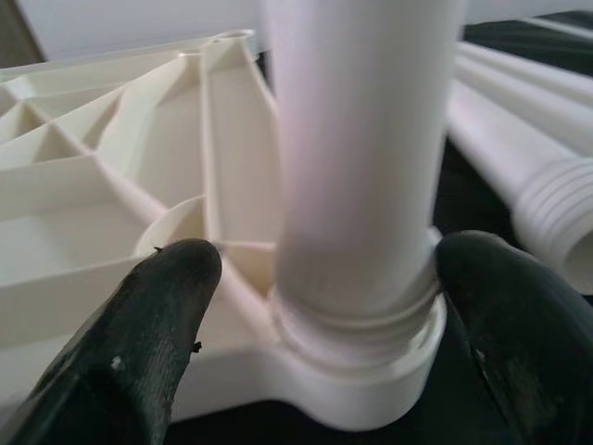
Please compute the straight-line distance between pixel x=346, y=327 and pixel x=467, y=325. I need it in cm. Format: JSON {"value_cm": 2.7}
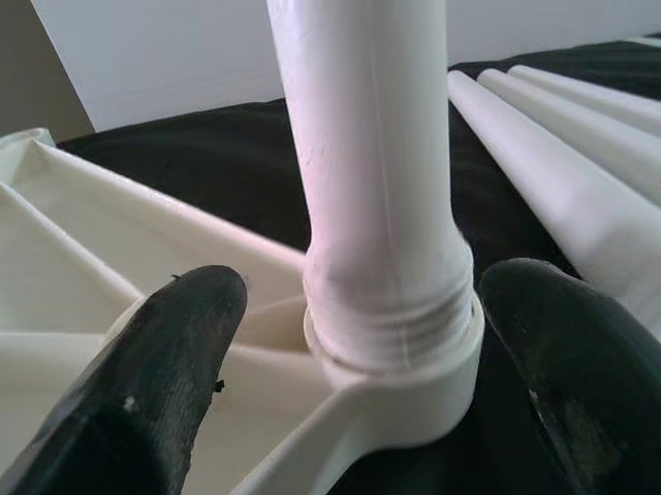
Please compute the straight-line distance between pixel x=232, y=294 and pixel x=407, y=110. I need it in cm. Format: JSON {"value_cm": 5.3}
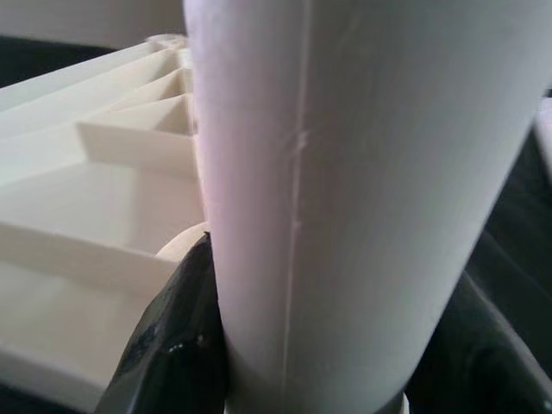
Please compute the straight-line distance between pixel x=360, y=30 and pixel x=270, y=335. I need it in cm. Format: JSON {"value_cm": 4.4}
